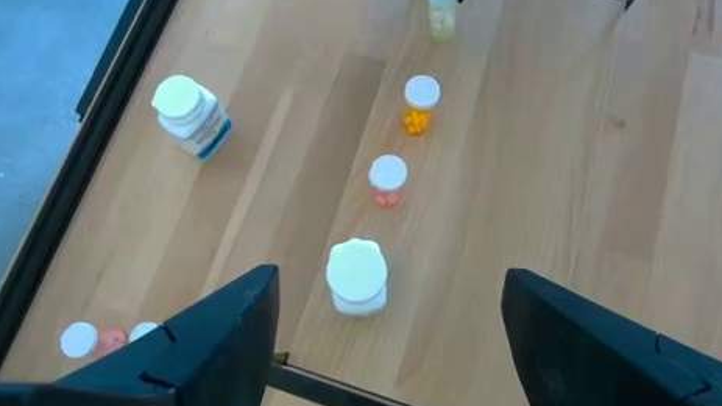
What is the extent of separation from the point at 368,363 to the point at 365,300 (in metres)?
0.092

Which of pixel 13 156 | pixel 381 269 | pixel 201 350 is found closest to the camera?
pixel 201 350

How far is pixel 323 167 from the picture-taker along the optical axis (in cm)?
48.8

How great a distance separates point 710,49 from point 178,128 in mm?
525

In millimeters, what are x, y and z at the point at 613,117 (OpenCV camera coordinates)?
(245, -83, 496)

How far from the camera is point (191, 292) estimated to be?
0.458m

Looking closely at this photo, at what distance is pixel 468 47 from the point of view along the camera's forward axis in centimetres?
47.1

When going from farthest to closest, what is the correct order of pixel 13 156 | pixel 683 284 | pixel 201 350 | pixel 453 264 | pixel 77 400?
pixel 13 156
pixel 683 284
pixel 453 264
pixel 201 350
pixel 77 400

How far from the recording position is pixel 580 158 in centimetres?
43.8

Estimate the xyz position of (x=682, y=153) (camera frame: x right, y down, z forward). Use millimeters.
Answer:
(305, -47, 484)

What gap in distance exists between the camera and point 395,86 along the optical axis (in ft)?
1.512

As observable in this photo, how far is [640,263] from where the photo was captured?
455 millimetres

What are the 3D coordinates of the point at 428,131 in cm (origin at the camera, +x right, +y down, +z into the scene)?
(5.9, -6.3, 44.8)

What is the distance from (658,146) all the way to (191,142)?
43.9 cm

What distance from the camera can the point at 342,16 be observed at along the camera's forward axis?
21.00 inches

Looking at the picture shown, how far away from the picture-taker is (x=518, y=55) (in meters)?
0.468

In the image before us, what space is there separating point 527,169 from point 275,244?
9.25 inches

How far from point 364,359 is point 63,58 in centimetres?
149.5

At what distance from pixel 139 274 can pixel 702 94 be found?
1.869 ft

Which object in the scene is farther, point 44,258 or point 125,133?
point 125,133

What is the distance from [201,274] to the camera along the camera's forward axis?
0.462 metres

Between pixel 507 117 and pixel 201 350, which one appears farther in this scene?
pixel 507 117

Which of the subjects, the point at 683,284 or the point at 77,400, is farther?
the point at 683,284
